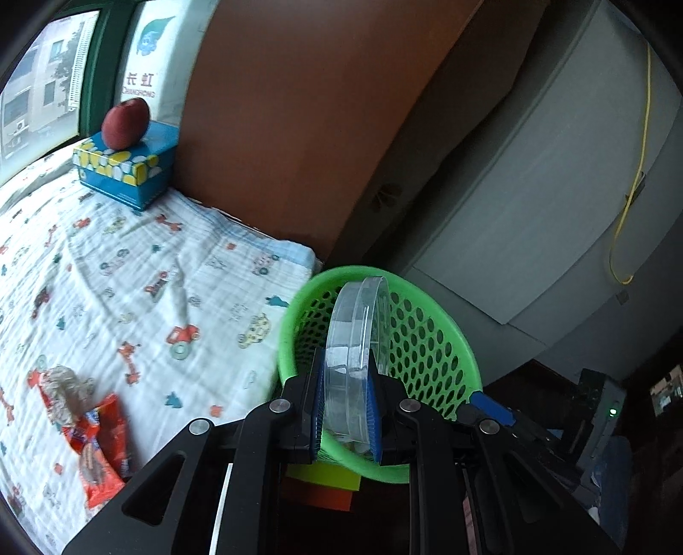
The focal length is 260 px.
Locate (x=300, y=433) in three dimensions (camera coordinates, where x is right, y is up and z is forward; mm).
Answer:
(-12, -42, 69)

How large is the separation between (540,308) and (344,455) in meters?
0.746

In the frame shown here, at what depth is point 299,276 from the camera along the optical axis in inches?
13.68

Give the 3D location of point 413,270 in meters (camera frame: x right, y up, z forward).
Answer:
(0.183, 0.052, 0.647)

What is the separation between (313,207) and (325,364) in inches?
10.62

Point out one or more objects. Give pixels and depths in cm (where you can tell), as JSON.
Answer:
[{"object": "clear round plastic dish", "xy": [356, 346]}, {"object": "white cabinet", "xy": [533, 192], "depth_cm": 42.3}, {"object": "brown panel", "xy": [298, 128], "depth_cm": 27.1}, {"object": "green mesh basket", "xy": [431, 337]}, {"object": "orange snack wrapper", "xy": [100, 448]}, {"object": "blue tissue box", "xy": [125, 171]}]

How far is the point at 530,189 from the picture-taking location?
422 millimetres

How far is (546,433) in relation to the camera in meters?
0.171

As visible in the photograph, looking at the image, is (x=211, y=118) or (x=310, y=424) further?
(x=211, y=118)

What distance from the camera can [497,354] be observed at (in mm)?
817

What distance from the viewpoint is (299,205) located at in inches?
13.56

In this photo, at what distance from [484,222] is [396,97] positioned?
0.391 meters

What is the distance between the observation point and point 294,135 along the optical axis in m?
0.278

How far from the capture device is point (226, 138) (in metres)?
0.291

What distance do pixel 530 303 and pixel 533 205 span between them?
0.306m

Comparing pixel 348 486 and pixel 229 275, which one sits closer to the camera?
pixel 229 275

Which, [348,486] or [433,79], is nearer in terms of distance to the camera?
[433,79]

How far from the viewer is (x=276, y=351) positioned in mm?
273
